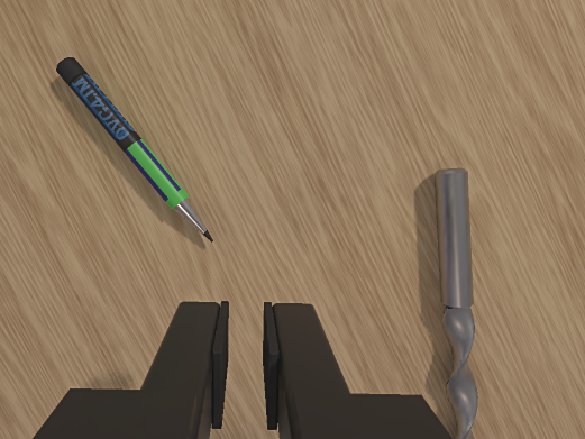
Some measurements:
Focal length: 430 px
[request] In the wrist cam view, is the pen up or down from where the gripper points, and by how much (meters)? Reply in plain English.
[reply] That's 0.061 m up, gripper frame.
[request] How far should I advance the hand so its fingertips are level with the pen (meters)? Reply in plain English.
[reply] That'd be 0.048 m.
[request] need to line up on the spot at pixel column 64, row 332, how much each way
[meters] Reply in plain English.
[reply] Slide 0.085 m left and 0.027 m down.
[request] State the up/down offset of the spot at pixel column 512, row 87 from the gripper's pointing line in the gripper's frame. [meters] Reply in plain English.
[reply] Go 0.084 m up.
[request] How would the gripper need to translate, in its own coordinates, for its tips to touch the spot at pixel column 573, row 12 (meters)? Reply in plain English.
[reply] The fingertips need to go 0.132 m right, 0.113 m up and 0.050 m forward.
[request] Say whether the pen is left of the gripper.
[reply] Yep
